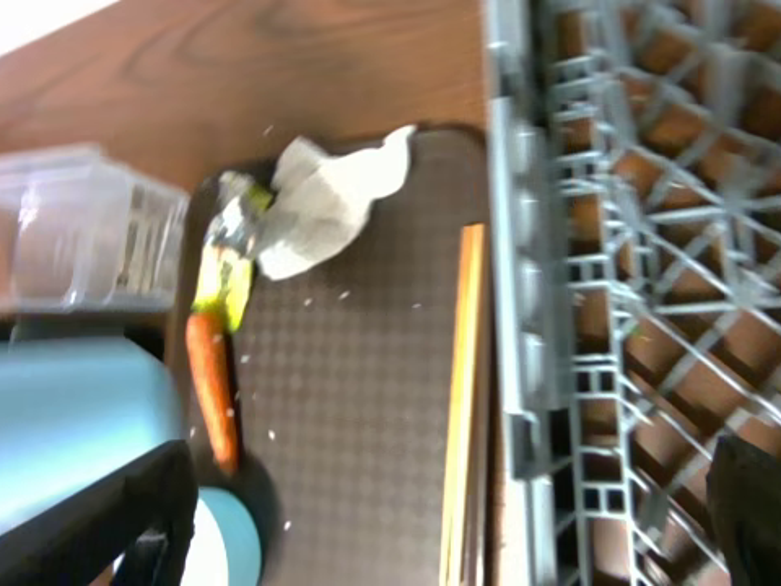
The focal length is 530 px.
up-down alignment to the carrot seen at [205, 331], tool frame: 141 mm down.
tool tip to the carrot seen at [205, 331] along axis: 309 mm.
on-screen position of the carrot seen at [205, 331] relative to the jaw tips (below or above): Above.
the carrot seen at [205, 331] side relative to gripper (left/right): Left.
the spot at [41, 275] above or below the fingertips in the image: Above.
